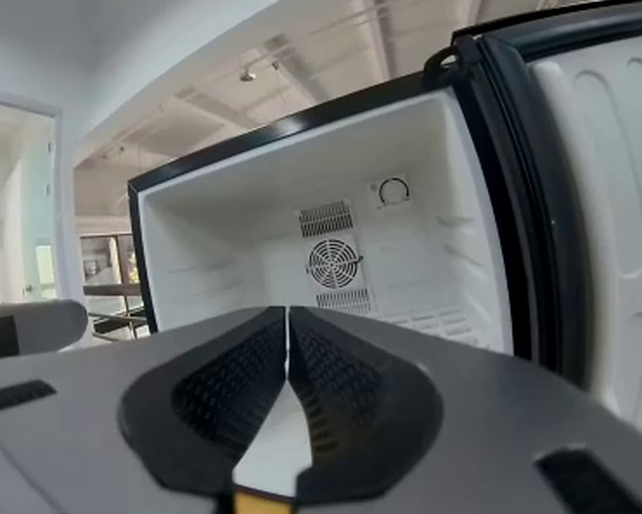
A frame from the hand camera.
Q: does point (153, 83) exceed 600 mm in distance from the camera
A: yes
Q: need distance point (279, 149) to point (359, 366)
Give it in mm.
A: 202 mm
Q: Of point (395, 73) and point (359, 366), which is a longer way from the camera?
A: point (395, 73)
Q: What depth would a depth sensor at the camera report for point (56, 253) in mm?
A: 1304 mm
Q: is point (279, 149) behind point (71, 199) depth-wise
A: no
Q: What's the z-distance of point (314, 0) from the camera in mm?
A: 815 mm
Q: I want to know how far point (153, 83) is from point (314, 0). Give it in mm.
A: 1035 mm
